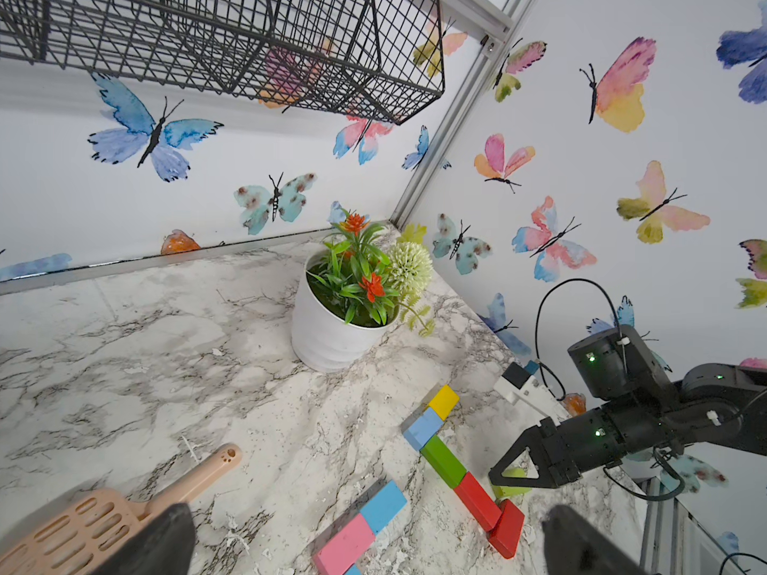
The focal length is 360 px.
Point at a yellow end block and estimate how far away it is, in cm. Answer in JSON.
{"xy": [445, 400], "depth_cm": 53.9}
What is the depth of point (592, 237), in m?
0.665
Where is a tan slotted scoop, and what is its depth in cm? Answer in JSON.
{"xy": [39, 569], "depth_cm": 24.5}
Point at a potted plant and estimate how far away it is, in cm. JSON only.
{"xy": [359, 285], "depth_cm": 38.8}
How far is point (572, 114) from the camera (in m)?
0.638
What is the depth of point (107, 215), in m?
0.429
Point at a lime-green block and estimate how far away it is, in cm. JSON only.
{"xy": [438, 454], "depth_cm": 47.0}
